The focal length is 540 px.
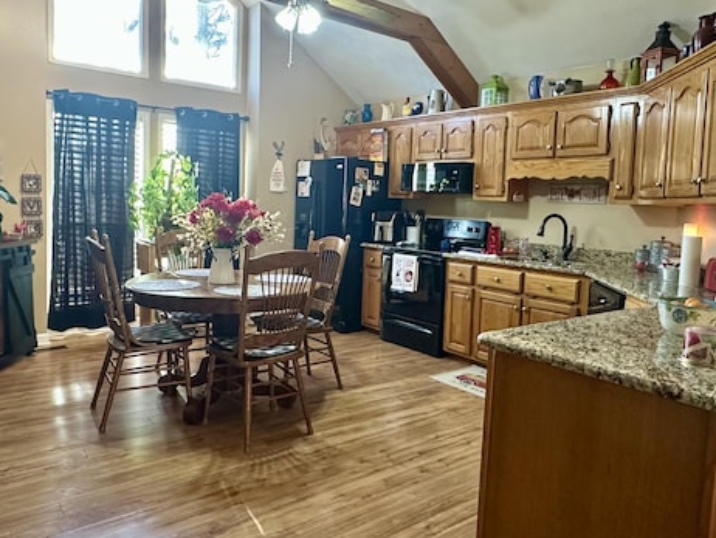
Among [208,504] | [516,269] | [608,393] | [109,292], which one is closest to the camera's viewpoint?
[608,393]

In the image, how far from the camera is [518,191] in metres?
4.61

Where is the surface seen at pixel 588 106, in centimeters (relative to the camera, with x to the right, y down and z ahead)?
(167, -119, 391)

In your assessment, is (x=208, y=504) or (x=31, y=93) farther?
(x=31, y=93)

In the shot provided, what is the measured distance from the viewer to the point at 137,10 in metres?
4.96

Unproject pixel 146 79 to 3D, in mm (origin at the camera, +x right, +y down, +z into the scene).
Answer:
(-1991, -1786, 5019)

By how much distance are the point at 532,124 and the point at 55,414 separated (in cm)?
387

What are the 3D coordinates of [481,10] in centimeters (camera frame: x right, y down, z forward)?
(95, -200, 411)

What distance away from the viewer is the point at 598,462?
4.74 feet

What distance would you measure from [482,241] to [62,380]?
3.52 m

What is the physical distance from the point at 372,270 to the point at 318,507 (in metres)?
3.28

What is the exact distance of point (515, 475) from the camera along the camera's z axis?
165 centimetres

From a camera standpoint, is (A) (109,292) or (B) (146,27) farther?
(B) (146,27)

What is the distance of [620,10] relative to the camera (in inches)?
137

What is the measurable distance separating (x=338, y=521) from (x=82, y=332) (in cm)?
361

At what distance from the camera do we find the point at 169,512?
2.27 meters

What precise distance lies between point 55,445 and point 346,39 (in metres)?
4.37

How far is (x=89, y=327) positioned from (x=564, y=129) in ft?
14.3

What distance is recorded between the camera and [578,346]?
156 cm

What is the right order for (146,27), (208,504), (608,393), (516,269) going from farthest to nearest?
(146,27), (516,269), (208,504), (608,393)

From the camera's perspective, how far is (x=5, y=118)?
4317mm

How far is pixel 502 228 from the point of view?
4912mm

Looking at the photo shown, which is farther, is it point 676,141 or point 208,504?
point 676,141
